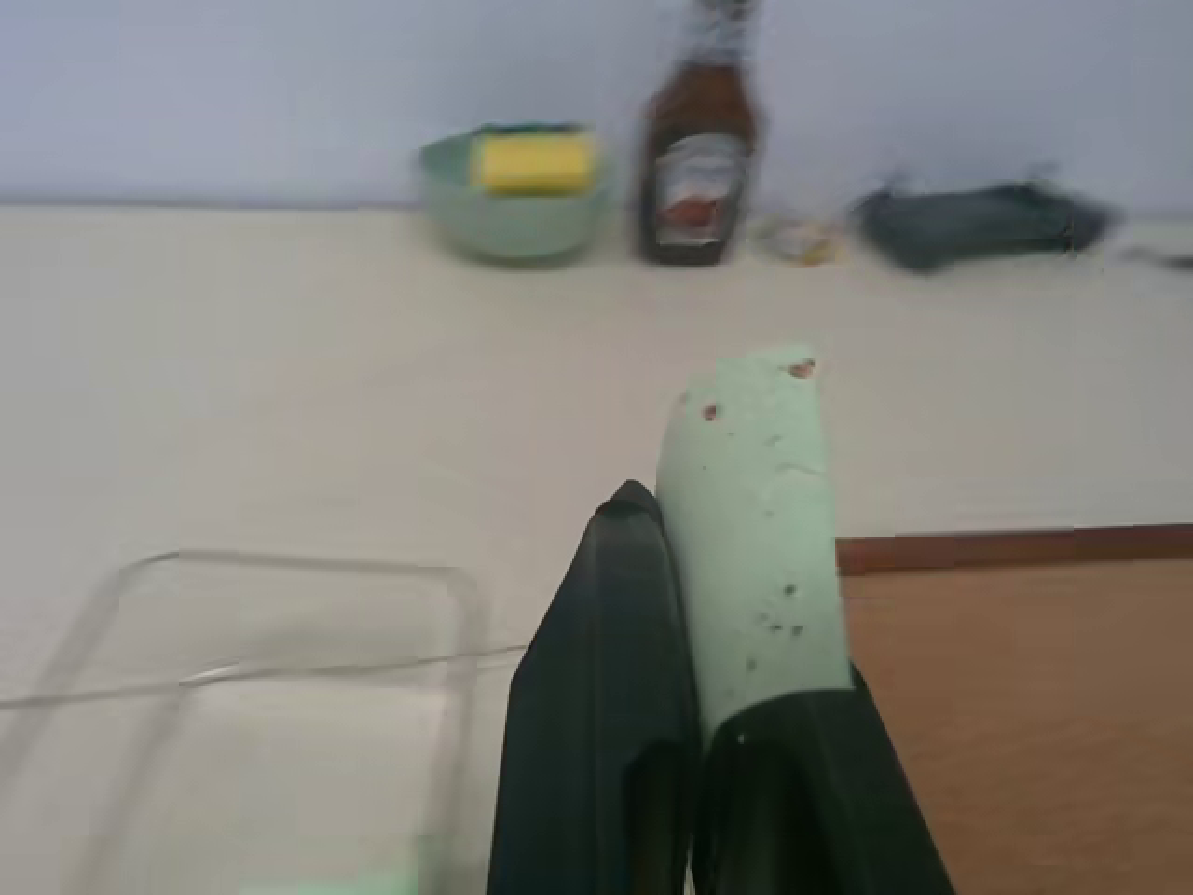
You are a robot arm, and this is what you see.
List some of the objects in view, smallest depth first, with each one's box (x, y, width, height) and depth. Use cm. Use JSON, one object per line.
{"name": "yellow sponge", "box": [470, 132, 126, 62], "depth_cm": 43.5}
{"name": "brown sauce bottle", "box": [638, 0, 121, 265], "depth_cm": 46.3}

